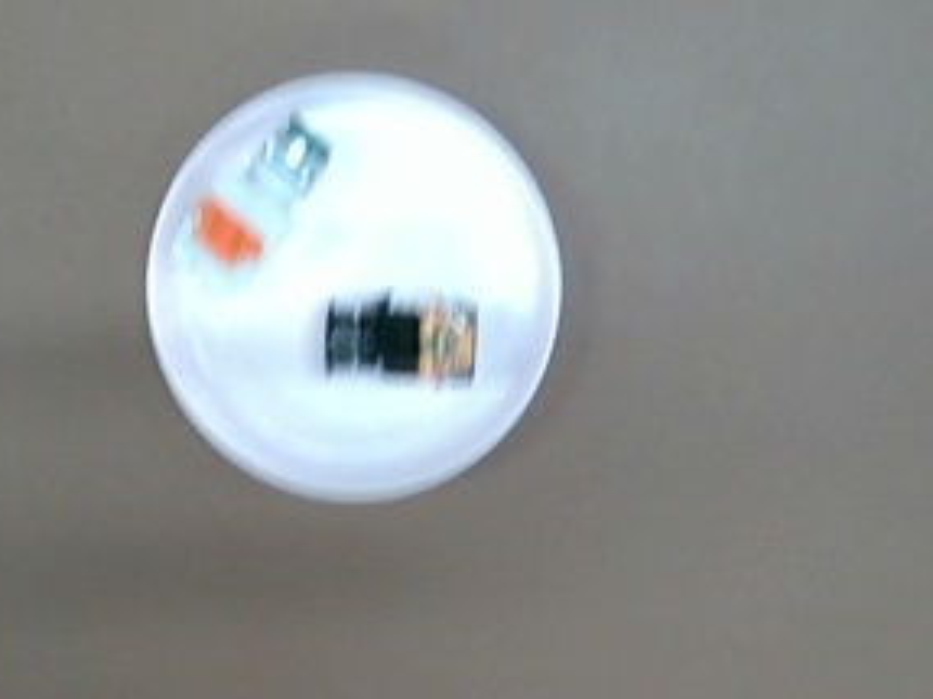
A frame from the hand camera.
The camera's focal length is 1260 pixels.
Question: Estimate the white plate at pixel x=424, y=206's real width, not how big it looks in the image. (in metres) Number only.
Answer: 0.185

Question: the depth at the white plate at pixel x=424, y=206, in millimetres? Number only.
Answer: 562

